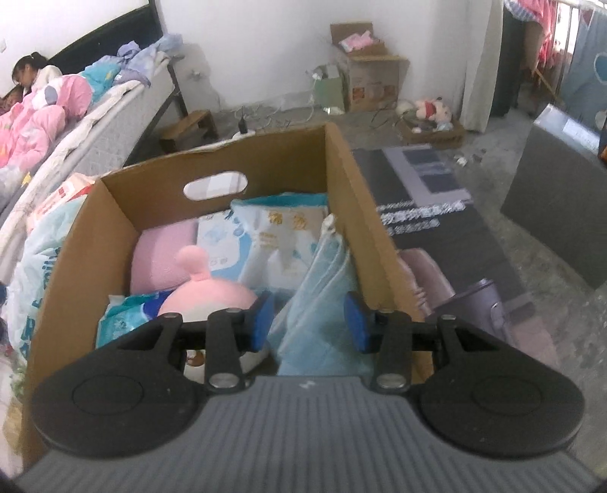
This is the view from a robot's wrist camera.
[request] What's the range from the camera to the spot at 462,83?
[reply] The camera's distance to the spot at 462,83 comes out to 1.093 m.
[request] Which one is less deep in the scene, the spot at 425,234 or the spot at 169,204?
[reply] Between the spot at 169,204 and the spot at 425,234, the nearer to the camera turns out to be the spot at 169,204.
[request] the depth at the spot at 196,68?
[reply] Relative to the camera, the spot at 196,68 sits at a depth of 1.458 m.
